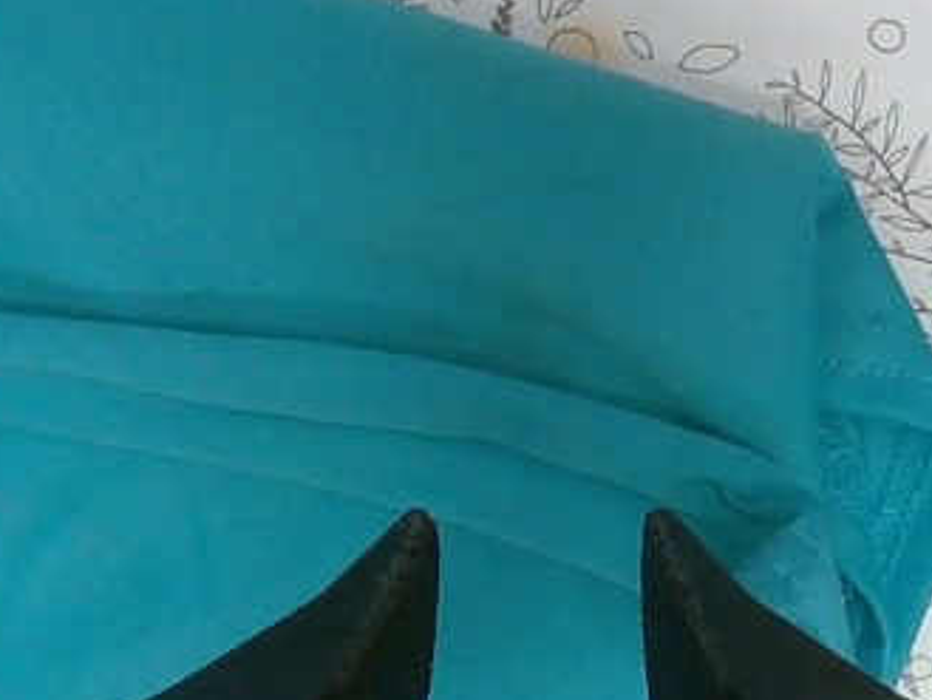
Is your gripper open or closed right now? Open
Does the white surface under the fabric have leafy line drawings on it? Yes, it does
How far off are the gripper fingertips from the teal t-shirt seen at x=66, y=264? 11.7 centimetres
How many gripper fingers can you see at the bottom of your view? Two
